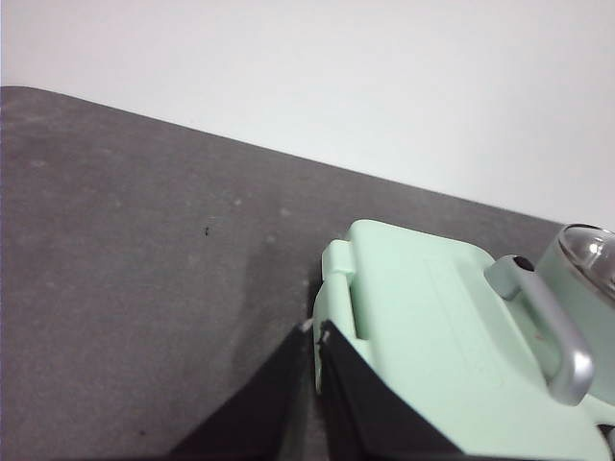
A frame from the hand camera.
Q1. Based on this wrist cam shot, is the lid at (x=588, y=245) left of where the TCP is now? Answer yes or no.
A1. no

